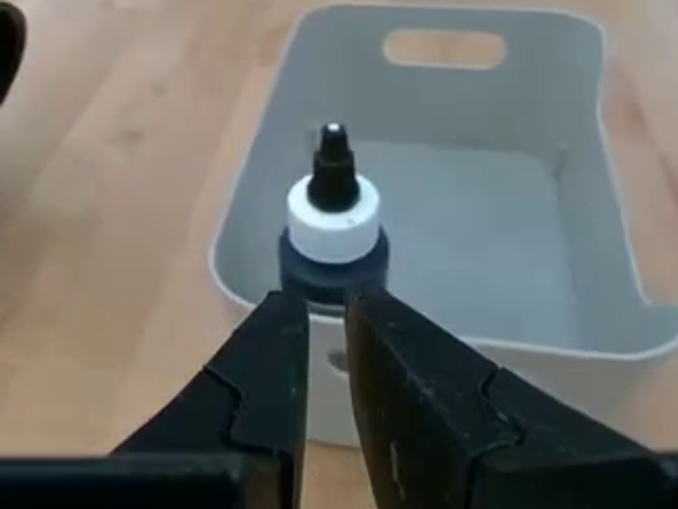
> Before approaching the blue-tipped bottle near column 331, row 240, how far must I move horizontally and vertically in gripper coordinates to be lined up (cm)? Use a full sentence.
Aligning the claw with the blue-tipped bottle near column 331, row 240 in the gripper frame takes 1.1 cm right and 2.7 cm down.
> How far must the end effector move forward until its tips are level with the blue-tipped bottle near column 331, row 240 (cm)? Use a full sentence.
In the gripper's forward direction, the gap from the tips to the blue-tipped bottle near column 331, row 240 measures 8.4 cm.
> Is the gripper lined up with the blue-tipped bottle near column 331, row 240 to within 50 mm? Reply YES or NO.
YES
